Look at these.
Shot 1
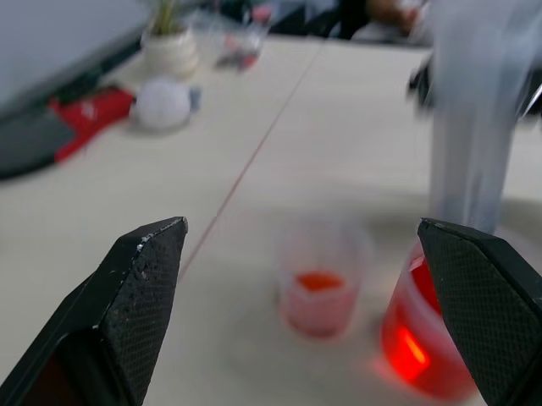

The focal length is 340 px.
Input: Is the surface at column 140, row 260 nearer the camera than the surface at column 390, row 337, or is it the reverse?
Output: The surface at column 140, row 260
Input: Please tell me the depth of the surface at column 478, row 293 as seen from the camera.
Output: 73 mm
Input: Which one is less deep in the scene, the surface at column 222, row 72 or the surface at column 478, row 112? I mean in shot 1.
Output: The surface at column 478, row 112
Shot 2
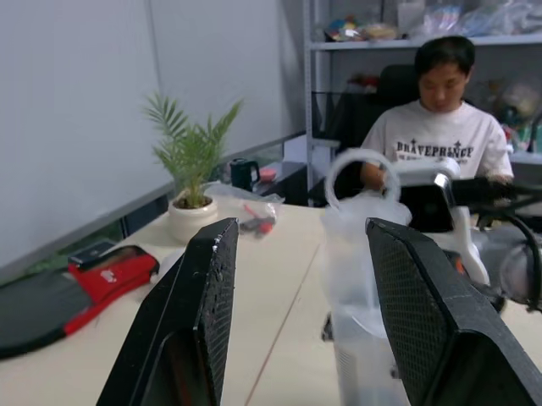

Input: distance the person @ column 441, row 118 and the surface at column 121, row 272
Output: 1098 mm
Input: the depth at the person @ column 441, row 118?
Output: 1134 mm
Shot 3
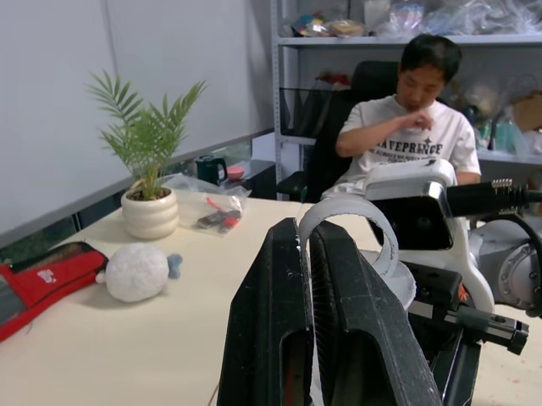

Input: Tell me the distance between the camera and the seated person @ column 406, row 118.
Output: 1115 mm
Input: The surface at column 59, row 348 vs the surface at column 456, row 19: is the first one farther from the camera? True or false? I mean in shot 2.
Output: False
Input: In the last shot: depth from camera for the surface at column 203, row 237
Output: 610 mm
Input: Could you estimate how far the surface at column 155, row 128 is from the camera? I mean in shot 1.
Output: 497 mm
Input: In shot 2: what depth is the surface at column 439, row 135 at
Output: 1142 mm
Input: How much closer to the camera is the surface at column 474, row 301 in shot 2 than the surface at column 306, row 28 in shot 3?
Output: 1474 mm
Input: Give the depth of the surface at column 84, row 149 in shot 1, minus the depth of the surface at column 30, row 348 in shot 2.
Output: 77 mm
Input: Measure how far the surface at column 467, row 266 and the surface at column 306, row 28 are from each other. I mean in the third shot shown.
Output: 1603 mm
